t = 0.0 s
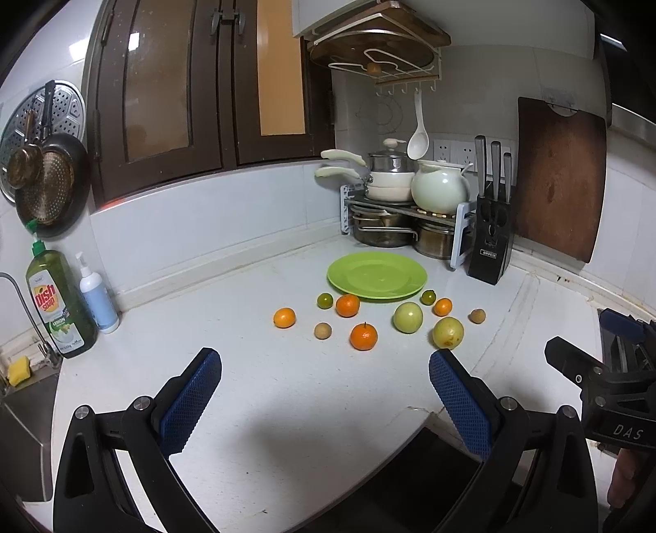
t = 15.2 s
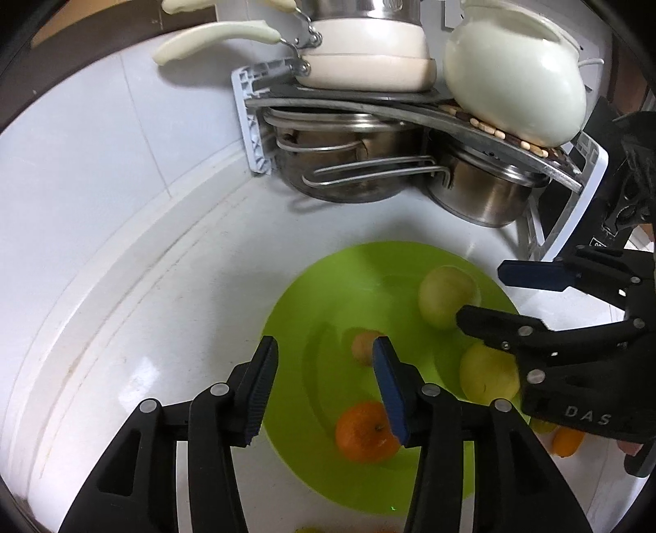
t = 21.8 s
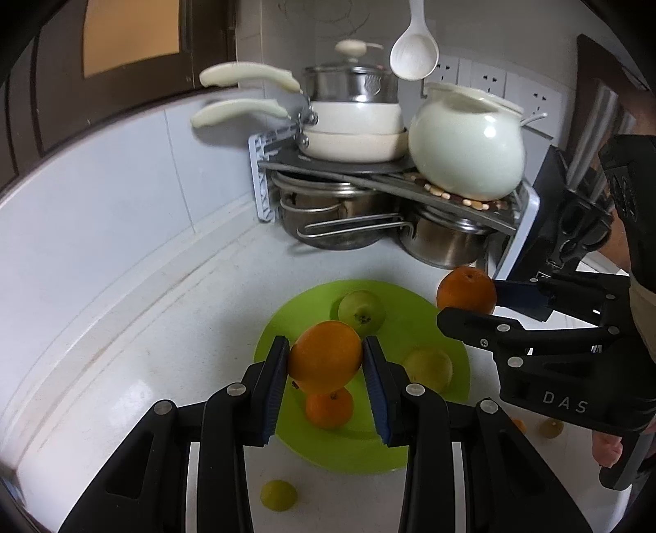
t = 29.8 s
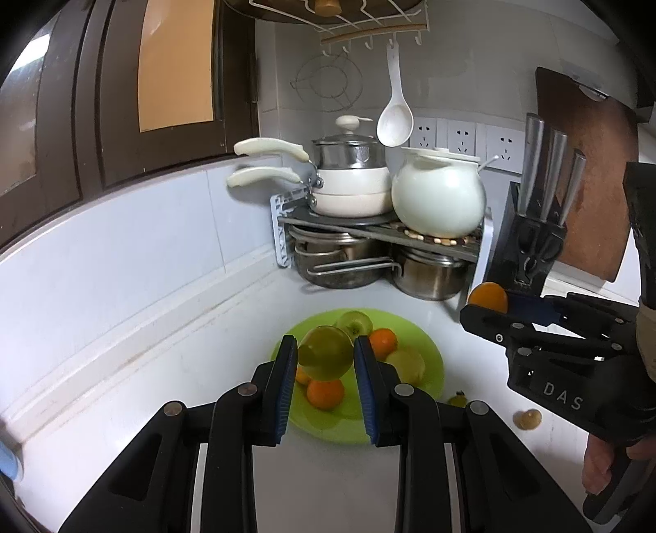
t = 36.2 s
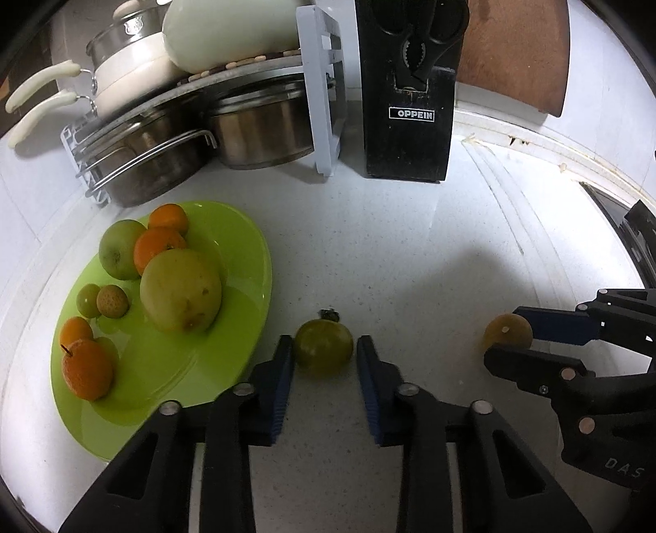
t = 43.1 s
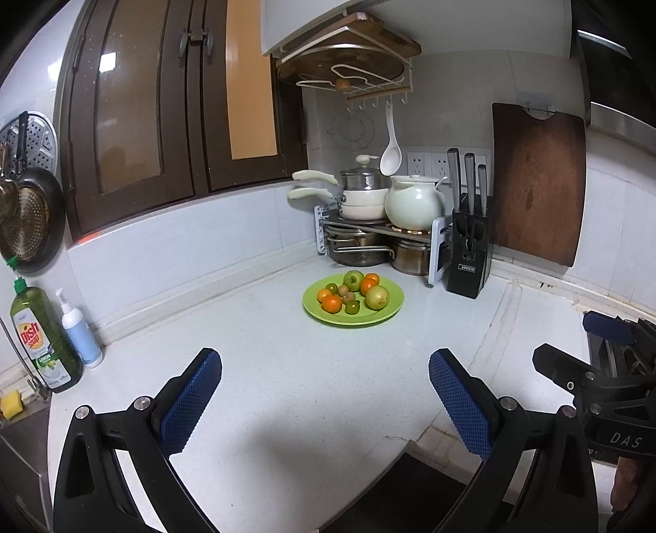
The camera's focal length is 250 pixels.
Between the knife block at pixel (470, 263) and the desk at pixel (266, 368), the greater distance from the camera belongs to the knife block.
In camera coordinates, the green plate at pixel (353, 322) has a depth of 18.0 inches.
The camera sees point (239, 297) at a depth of 24.0 inches.
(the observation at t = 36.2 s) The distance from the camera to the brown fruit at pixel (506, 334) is 3.9 inches.
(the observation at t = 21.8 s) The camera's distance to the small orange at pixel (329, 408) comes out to 7.1 inches.
